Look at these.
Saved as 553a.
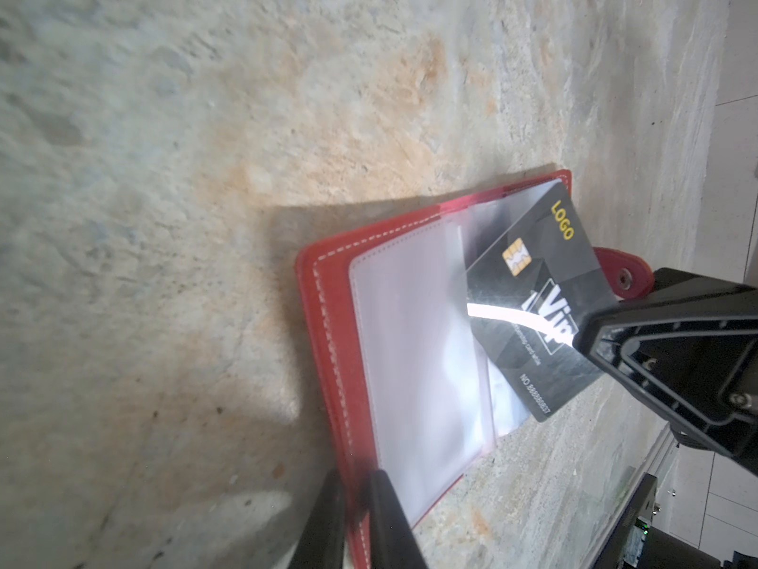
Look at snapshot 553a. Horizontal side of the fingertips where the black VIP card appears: right
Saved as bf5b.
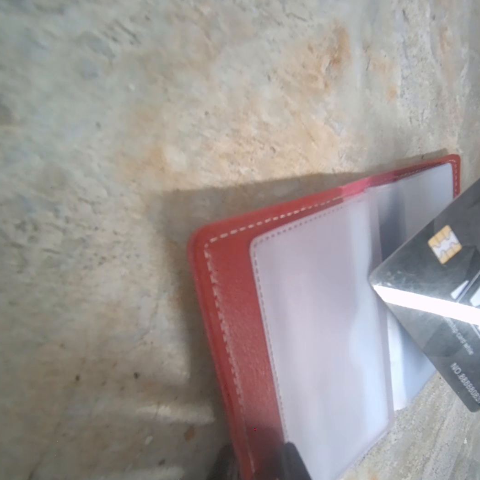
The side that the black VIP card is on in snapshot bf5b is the right.
